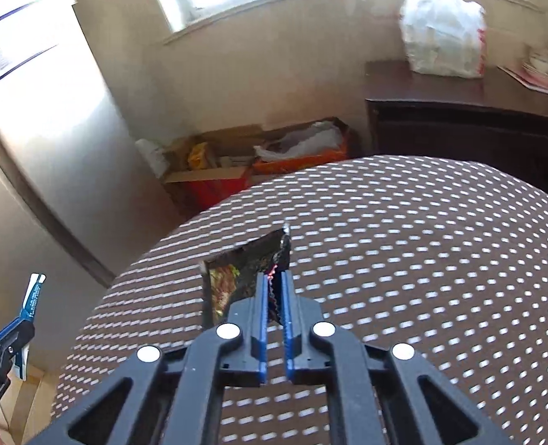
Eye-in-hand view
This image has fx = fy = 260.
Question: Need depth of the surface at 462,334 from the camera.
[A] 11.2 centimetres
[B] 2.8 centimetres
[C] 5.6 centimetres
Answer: [A]

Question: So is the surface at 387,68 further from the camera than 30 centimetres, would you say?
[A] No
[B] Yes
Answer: [B]

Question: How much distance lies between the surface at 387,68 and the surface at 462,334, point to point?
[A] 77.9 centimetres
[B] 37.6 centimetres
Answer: [A]

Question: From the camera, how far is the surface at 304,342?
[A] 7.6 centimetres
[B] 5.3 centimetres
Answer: [A]

